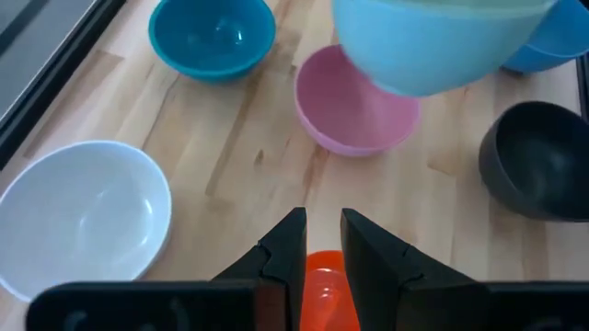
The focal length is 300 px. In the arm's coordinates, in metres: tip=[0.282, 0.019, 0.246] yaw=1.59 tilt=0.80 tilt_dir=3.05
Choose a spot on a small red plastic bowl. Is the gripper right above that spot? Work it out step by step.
Small red plastic bowl: pixel (324, 293)
Going straight down, the gripper lands at: (282, 280)
Offset right in the picture: about 0.047 m
Offset up in the picture: about -0.014 m
Picture right, in the arm's axes = (cos(yaw), sin(yaw)) = (cos(1.59), sin(1.59)) = (-0.019, 1.000)
Picture up, in the arm's axes = (-sin(yaw), cos(yaw)) = (-1.000, -0.019)
Move = offset right * picture right + offset up * picture up = 0.047 * (-0.019, 1.000) + (-0.014) * (-1.000, -0.019) = (0.013, 0.047) m
New position = tip + move = (0.282, 0.019) + (0.013, 0.047) = (0.295, 0.066) m
Distance to move = sqrt(0.013^2 + 0.047^2) = 0.049 m
Lined up (within 0.02 m)? 0.049 >= 0.02, so no
